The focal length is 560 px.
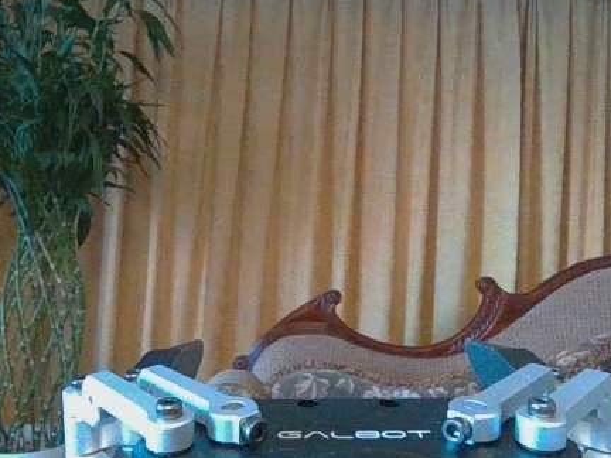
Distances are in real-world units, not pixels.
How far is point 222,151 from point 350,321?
98.3 centimetres

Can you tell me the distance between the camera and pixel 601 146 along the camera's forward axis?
2.549m

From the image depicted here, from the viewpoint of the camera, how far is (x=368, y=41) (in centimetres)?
259.3

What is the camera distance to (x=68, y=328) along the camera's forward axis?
6.796 ft

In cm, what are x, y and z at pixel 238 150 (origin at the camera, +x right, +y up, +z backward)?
(-31.5, 36.8, -260.7)

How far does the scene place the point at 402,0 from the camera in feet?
8.503

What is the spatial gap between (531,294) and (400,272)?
0.660 metres

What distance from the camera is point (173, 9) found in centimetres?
264.6

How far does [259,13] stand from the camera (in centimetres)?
262.6

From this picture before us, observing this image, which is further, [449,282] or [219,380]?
[449,282]

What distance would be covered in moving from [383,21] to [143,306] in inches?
68.47

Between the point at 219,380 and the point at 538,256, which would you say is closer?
the point at 219,380

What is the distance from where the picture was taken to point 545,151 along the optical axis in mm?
2554

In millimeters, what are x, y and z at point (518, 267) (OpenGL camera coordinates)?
(957, -175, -2498)

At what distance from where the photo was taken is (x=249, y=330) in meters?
2.577

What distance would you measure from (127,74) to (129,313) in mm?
1127

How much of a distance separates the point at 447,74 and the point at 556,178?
27.39 inches

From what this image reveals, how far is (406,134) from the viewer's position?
8.420 feet

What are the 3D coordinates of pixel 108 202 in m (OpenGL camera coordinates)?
(-0.910, 0.121, -2.567)

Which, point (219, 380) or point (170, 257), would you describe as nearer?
point (219, 380)

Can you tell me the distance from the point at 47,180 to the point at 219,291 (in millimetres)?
966
